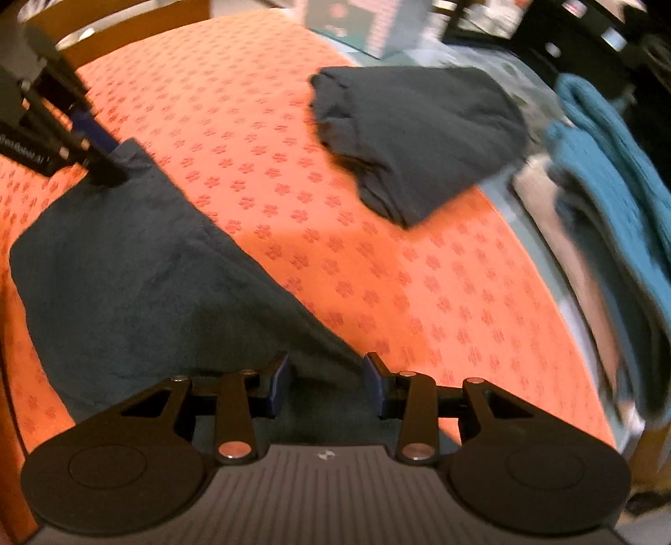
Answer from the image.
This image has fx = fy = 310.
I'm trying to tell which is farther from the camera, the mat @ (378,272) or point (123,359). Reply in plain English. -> It would be the mat @ (378,272).
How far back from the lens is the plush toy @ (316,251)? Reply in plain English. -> I don't see a plush toy.
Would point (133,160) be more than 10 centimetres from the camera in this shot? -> Yes.
